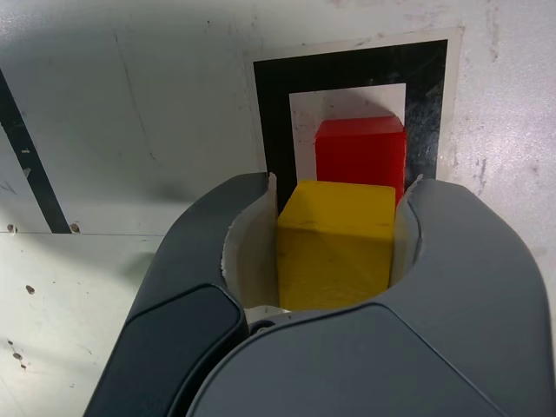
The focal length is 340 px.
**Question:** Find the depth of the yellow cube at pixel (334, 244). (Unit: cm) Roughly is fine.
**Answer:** 11

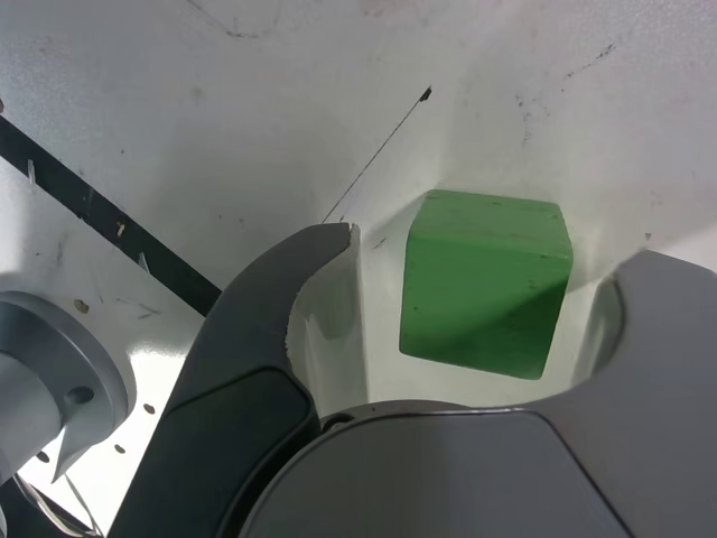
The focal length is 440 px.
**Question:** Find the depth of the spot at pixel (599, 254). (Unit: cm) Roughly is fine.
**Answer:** 14

